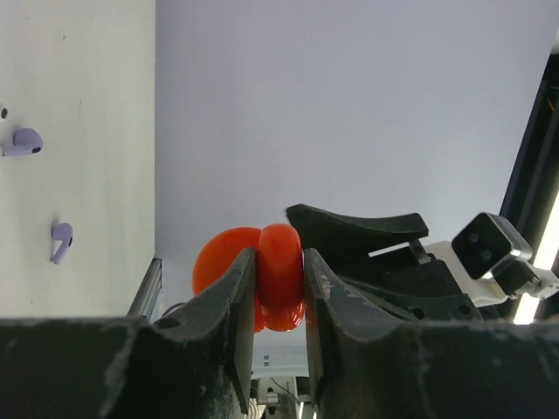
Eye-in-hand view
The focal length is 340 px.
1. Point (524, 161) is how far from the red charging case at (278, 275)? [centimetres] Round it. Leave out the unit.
260
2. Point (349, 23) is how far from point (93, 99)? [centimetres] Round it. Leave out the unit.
59
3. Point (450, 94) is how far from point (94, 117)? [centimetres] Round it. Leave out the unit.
78
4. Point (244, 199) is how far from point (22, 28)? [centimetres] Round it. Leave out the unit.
60
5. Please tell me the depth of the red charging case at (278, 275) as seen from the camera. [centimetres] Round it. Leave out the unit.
14
